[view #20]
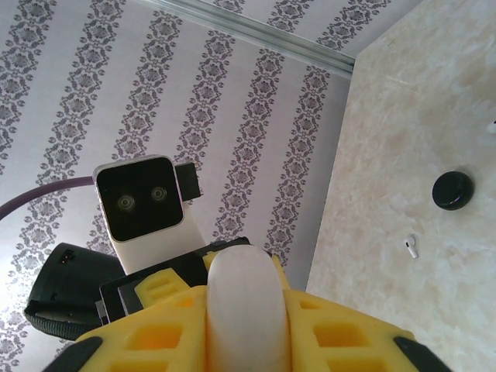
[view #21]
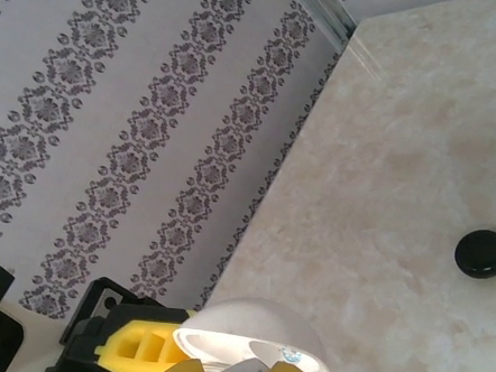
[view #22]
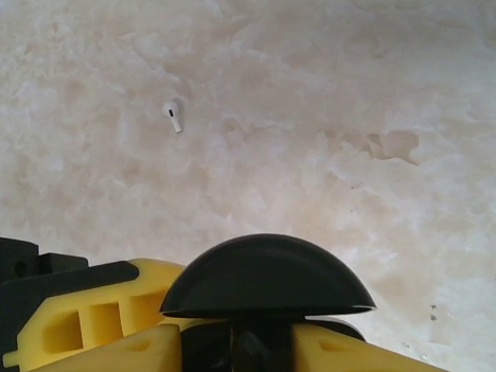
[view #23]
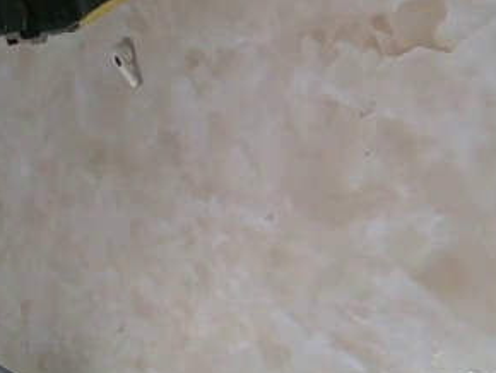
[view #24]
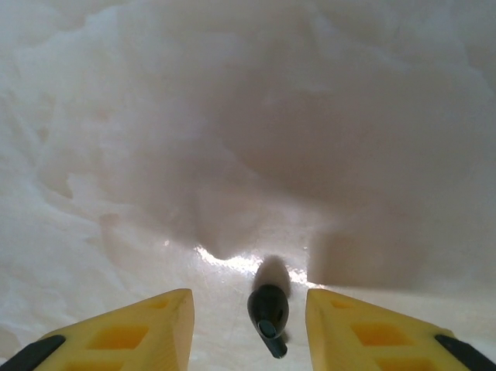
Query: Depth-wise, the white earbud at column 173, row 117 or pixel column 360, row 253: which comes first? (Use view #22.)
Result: pixel column 360, row 253
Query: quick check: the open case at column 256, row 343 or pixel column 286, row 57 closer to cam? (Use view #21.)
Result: the open case at column 256, row 343
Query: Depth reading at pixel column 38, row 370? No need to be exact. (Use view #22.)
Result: approximately 68 millimetres
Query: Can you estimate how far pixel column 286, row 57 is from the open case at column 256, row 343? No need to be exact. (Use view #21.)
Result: approximately 743 millimetres
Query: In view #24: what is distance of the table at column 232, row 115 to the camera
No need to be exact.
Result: approximately 86 millimetres
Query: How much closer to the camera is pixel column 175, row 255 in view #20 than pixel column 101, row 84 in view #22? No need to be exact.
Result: 271 millimetres
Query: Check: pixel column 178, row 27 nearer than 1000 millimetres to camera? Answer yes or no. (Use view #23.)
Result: yes
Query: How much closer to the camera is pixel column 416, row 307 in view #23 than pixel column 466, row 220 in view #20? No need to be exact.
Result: 48 millimetres
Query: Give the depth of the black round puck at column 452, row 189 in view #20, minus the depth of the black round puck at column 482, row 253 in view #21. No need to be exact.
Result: -56 millimetres
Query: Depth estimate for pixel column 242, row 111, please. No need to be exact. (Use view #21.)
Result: approximately 766 millimetres
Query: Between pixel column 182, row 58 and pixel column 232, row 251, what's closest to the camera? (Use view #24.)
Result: pixel column 182, row 58
